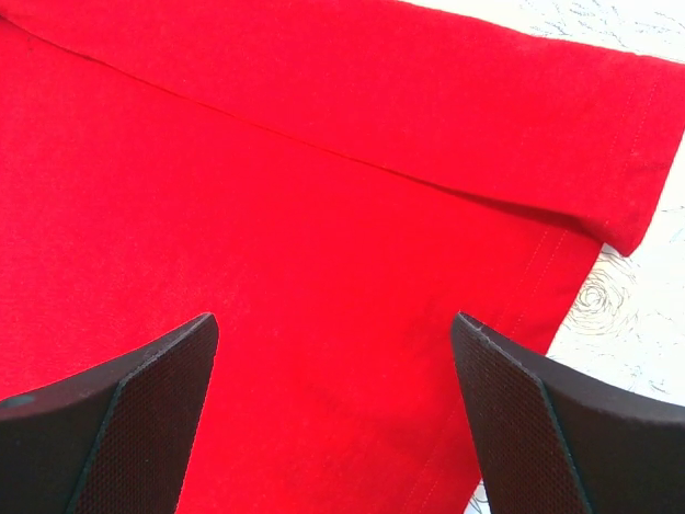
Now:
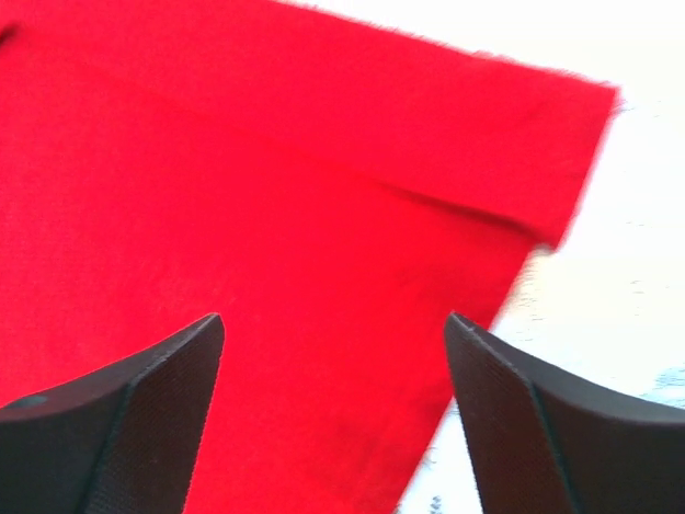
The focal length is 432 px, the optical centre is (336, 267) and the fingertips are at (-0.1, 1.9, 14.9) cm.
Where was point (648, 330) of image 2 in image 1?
out of view
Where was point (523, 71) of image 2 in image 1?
[588, 53]
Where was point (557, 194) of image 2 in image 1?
[627, 189]
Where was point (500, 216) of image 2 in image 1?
[562, 213]
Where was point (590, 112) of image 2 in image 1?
[666, 97]
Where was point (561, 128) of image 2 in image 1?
[633, 116]
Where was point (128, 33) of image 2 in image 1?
[133, 23]
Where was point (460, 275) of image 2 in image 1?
[516, 280]
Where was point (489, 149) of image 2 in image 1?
[547, 140]
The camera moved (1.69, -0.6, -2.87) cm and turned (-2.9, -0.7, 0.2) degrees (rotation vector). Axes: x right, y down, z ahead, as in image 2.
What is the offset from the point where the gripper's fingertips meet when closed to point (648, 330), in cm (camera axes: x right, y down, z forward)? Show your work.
Same point in image 1: out of view, so can't triangulate
Estimated depth ≈ 18.4 cm
Right of the camera ≈ 13.5 cm
Down from the camera ≈ 2.7 cm
From the fingertips = (right, down, depth) - fingertips = (13.5, 2.7, 18.4) - (-0.1, 1.9, 14.9) = (13.6, 0.8, 3.5) cm
Between the fingers? no
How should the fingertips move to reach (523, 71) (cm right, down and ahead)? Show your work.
Same point in image 1: (588, 53)
Lens distortion: small
With the camera's turn undone = (588, 53) rotated by (2.9, 0.7, -0.2) degrees = (601, 22)
Shift in x = 601 - 523 = 78 px
Pixels from centre = 601 - 336 = 265 px
Depth = (focal length · move right - pixels from centre · move ahead) / shift = (432 · 1.69 - 265 · (-2.87)) / 78 = (730.08 - (-760.55)) / 78 = 1490.63 / 78 = 19.1 cm
Right of the camera = (x - centre x) · depth / focal length = (523 - 336) · 19.1 / 432 = 8.3 cm
Down from the camera = (y - centre y) · depth / focal length = (71 - 267) · 19.1 / 432 = -8.7 cm
From the fingertips = (right, down, depth) - fingertips = (8.3, -8.7, 19.1) - (-0.1, 1.9, 14.9) = (8.4, -10.6, 4.2) cm
Between the fingers? no
